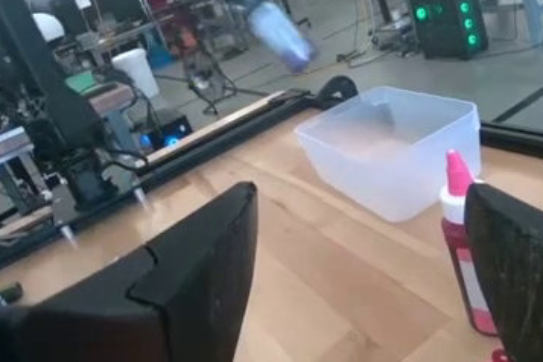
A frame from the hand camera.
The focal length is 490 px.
the bottle @ [463, 172] lateral offset: 6.8 cm right
